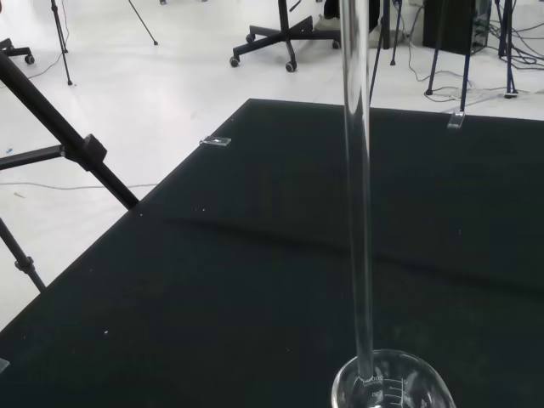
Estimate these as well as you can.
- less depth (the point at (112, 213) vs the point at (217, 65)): point at (112, 213)
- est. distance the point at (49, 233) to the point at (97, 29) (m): 2.5
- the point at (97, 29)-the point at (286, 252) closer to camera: point at (286, 252)
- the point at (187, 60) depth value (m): 3.1
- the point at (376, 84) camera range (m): 2.5
